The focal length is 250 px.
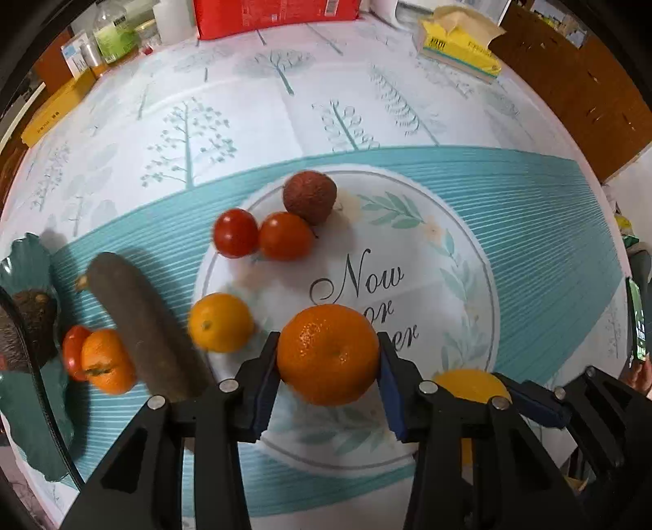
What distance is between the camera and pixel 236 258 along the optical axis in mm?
142

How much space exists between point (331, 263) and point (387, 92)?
7.81 inches

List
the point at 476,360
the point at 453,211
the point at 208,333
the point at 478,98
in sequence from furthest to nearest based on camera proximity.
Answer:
the point at 478,98
the point at 453,211
the point at 476,360
the point at 208,333

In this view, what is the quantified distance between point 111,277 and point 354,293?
0.14 meters

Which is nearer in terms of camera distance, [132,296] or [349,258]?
[132,296]

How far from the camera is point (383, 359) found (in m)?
0.10

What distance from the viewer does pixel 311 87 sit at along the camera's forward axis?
0.19 metres

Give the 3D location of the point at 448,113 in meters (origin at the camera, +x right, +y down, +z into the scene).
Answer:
(0.133, -0.175, 0.203)

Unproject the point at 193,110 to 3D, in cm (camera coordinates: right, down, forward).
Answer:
(-12.4, -15.7, 17.5)

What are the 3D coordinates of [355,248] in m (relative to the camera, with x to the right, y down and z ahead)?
(0.019, -0.017, 0.151)

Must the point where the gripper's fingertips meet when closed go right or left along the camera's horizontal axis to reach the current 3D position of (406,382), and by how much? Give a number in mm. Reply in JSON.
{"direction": "right", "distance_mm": 30}

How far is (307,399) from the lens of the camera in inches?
3.84

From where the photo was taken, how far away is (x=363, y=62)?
0.22m

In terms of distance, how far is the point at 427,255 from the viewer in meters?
0.15

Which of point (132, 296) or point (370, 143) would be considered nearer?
point (132, 296)

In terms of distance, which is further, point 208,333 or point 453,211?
point 453,211

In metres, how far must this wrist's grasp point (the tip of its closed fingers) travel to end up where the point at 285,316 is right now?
0.03

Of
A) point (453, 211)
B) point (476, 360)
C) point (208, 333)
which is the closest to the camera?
point (208, 333)

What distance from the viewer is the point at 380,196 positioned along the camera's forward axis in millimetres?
162

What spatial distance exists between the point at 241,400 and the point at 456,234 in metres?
0.17

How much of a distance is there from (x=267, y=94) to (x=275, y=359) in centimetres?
22.4

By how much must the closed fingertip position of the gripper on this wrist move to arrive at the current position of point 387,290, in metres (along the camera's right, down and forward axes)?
(0.037, -0.027, 0.015)

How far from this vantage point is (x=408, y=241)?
0.15 meters

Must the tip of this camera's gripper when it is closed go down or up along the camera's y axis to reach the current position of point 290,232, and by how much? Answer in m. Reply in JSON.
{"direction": "up", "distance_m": 0.057}

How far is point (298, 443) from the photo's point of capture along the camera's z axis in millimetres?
118

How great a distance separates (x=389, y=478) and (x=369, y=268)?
0.443 feet

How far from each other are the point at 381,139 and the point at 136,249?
0.20 metres
